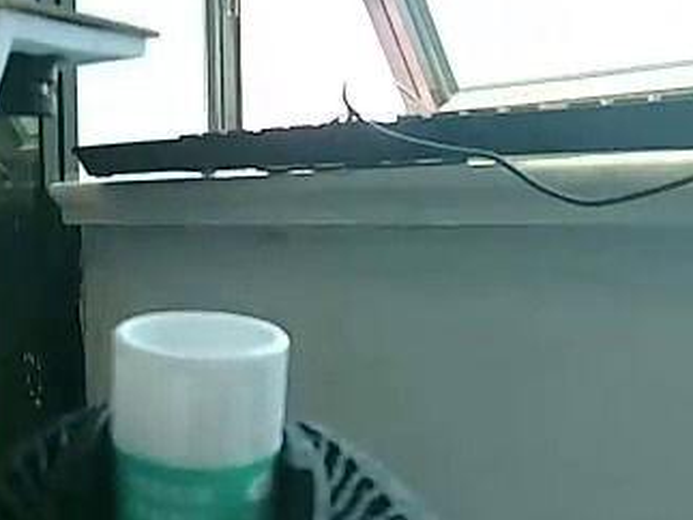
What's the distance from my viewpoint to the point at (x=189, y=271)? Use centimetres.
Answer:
64.6 centimetres
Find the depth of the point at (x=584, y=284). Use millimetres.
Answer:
462 millimetres
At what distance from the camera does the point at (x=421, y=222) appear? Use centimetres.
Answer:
48.5 centimetres
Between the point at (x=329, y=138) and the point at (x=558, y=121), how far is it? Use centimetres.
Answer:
12.4 centimetres
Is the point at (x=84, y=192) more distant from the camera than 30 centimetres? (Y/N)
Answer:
Y
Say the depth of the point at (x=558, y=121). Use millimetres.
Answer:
435 millimetres
